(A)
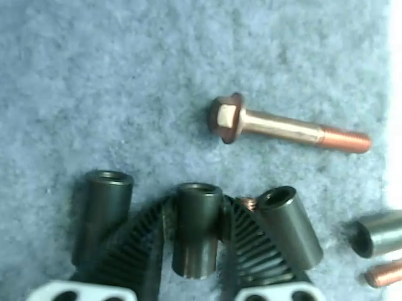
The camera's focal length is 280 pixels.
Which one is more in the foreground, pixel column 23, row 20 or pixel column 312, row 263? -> It's pixel column 23, row 20.
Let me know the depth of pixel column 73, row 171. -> I'd estimate 4.3 inches.
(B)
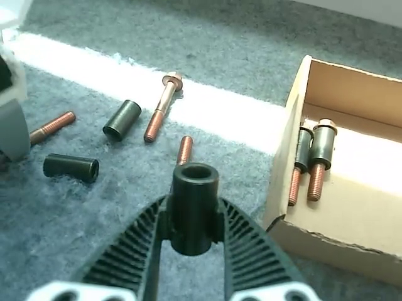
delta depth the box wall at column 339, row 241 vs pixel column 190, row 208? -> Roughly 1.6 inches.
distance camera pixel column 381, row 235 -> Roughly 8.1 inches.
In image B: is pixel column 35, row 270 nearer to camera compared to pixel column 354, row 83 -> yes
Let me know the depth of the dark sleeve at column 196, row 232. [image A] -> Its depth is about 4.2 inches.
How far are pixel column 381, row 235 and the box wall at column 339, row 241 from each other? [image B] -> ~3.0 inches
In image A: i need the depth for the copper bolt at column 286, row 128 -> I'd say 4.5 inches.
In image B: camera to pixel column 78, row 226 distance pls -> Roughly 7.5 inches.
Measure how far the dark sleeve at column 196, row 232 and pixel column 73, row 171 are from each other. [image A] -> It's about 2.1 inches.
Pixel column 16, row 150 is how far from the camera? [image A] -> About 4.1 inches from the camera.
